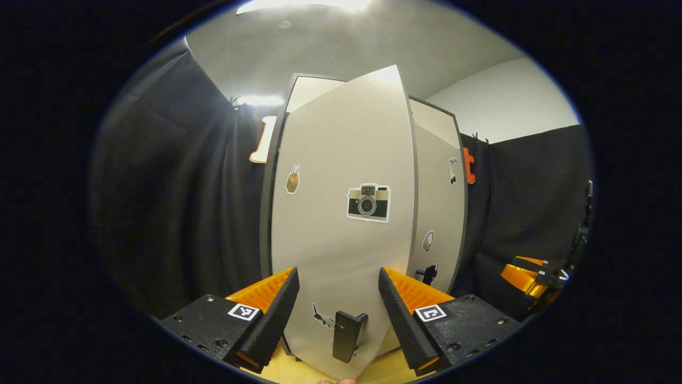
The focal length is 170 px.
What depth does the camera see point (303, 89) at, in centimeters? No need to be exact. I'd say 37cm.
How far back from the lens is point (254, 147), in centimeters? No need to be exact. Somewhere near 88cm.
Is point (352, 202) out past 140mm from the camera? Yes
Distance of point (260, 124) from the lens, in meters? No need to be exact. Roughly 0.92m from the viewpoint.
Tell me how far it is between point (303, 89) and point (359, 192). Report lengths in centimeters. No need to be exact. Just about 38cm.
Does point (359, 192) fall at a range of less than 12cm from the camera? No
